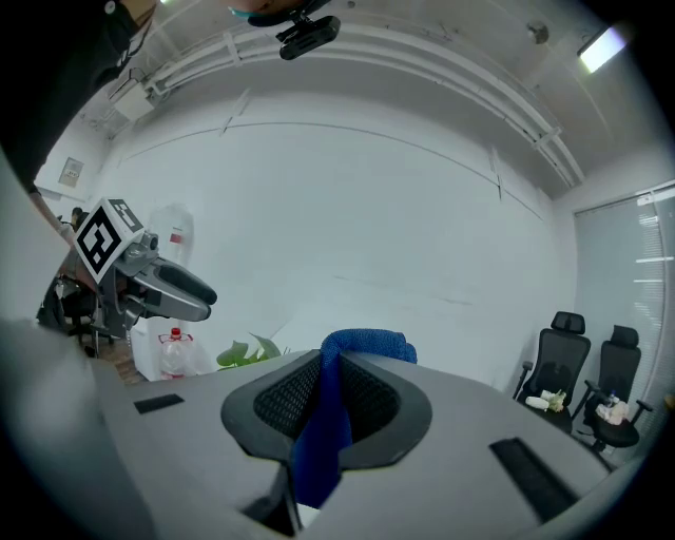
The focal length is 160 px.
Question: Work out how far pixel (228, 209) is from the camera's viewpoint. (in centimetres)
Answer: 91 centimetres from the camera.

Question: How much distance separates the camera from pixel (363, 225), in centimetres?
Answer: It's about 90 centimetres away.

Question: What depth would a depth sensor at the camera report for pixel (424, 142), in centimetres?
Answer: It's roughly 90 centimetres from the lens.

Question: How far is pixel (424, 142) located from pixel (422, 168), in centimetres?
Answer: That's roughly 26 centimetres.

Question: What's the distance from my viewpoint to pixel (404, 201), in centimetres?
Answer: I'd estimate 90 centimetres.

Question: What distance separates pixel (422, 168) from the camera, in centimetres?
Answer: Roughly 90 centimetres from the viewpoint.

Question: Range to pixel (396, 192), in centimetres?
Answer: It's 90 centimetres away.

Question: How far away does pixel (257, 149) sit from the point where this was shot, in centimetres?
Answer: 91 centimetres from the camera.

